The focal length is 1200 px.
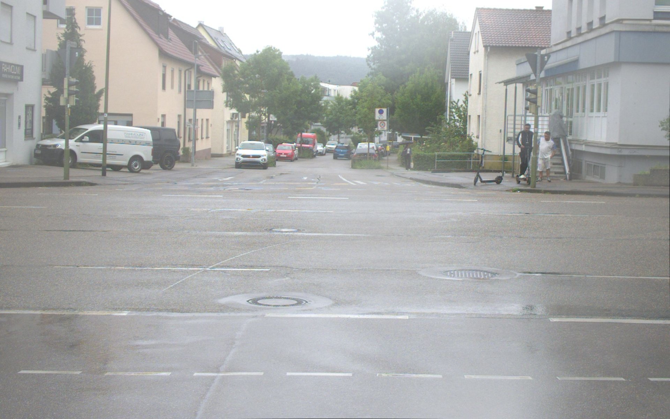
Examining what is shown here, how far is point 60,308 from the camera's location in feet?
43.3

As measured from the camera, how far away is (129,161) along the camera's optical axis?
47730 millimetres

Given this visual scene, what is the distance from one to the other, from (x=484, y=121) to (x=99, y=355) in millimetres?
69218

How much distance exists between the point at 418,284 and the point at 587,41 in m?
30.7

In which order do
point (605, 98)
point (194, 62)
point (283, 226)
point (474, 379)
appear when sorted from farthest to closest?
point (194, 62)
point (605, 98)
point (283, 226)
point (474, 379)

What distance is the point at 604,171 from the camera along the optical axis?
137 ft

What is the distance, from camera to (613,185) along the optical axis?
3479 centimetres

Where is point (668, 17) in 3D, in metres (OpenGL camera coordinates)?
(10.43, 5.77, -37.11)

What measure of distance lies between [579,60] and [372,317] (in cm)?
3241

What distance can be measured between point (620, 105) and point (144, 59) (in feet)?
111

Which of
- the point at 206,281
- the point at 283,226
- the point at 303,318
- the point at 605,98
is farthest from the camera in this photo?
the point at 605,98

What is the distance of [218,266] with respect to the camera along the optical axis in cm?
1669

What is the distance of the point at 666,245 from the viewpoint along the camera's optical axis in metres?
19.8

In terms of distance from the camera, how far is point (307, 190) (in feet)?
104

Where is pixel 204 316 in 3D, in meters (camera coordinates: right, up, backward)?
(-1.36, -1.17, -12.68)

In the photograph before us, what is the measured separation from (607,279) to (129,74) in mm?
52917

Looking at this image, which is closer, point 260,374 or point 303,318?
point 260,374

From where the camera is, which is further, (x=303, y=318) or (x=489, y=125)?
(x=489, y=125)

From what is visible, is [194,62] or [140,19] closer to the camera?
[140,19]

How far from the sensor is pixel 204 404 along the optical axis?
8239 mm

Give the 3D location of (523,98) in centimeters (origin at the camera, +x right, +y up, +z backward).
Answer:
(1187, 660, -7423)

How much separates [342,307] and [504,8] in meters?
66.9

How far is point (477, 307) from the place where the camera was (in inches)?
527
